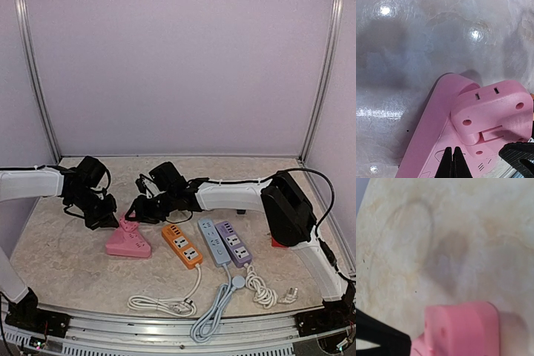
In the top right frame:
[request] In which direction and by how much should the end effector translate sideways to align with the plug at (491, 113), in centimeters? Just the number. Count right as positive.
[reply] 2.5
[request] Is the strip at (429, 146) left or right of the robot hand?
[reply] left
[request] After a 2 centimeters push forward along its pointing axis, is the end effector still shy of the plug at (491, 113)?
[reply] no
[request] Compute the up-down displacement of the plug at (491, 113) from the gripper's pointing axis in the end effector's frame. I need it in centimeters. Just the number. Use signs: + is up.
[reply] 2.9
